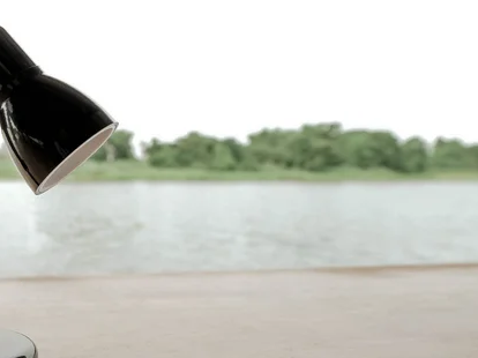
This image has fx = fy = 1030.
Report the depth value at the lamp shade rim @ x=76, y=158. about 47.4 centimeters
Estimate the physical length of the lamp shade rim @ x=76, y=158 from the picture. about 4.9 centimeters
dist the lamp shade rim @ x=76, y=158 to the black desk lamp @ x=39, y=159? about 3.0 centimeters
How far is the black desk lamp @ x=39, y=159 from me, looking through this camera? about 44.8 centimeters
